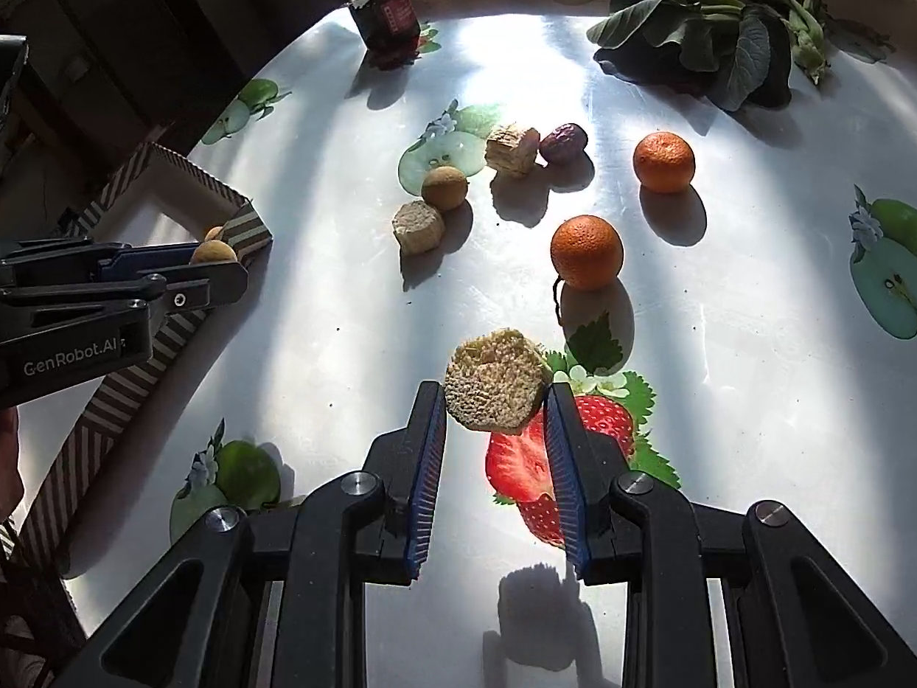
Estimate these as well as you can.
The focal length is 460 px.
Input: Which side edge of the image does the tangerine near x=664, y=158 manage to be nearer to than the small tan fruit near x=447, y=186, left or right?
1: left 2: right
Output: 2: right
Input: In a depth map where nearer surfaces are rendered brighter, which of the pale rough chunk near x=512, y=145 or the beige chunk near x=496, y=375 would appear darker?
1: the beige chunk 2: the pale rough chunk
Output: 2: the pale rough chunk
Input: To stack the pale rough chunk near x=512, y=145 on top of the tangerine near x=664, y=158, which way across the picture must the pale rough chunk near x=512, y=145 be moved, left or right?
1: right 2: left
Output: 1: right
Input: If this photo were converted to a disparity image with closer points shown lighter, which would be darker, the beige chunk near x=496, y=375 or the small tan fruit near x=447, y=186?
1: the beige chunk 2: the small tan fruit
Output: 2: the small tan fruit
